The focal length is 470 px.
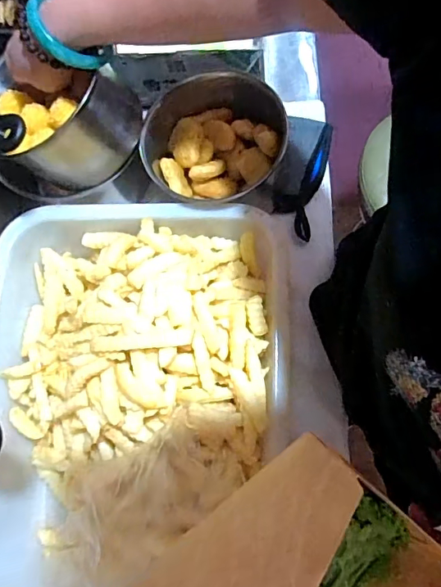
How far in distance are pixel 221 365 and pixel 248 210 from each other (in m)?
0.160

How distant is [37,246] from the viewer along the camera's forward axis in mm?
535

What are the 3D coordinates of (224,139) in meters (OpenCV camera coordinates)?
(0.011, -0.179, 0.545)

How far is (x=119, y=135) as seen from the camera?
0.507 metres

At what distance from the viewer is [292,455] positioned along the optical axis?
0.291 meters

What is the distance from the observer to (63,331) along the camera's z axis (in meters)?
0.496

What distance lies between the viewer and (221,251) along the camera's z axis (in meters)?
0.509

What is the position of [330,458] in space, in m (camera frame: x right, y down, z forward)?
(0.066, 0.094, 0.264)

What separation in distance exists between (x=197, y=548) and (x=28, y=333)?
0.324 m

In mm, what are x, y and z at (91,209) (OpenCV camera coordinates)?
(-127, -88, 511)

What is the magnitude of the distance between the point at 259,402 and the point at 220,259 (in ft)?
0.520

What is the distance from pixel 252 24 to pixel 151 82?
0.250 metres

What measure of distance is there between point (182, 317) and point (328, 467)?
22.0 centimetres

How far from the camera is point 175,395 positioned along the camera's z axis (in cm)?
44.7

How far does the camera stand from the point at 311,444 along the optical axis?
288 millimetres

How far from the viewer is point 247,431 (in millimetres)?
431

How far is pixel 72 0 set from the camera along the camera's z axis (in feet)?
1.292

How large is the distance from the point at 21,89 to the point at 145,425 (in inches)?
14.52
